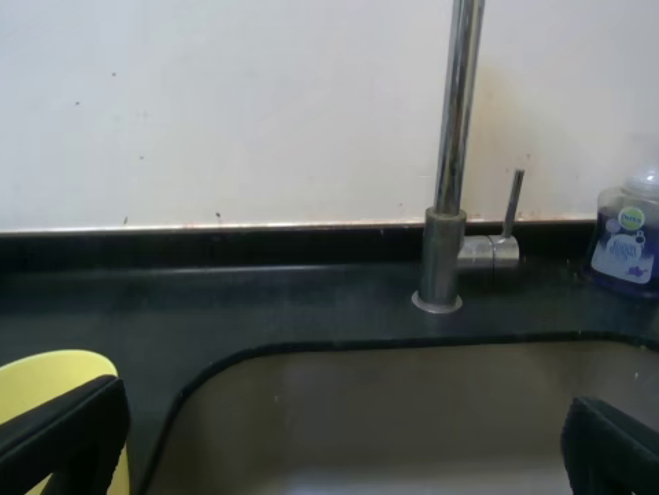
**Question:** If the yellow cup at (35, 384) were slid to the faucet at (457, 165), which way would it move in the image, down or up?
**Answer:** Up

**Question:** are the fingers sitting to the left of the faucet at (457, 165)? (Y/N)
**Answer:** Y

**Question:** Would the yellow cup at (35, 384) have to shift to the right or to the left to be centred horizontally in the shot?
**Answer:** Right

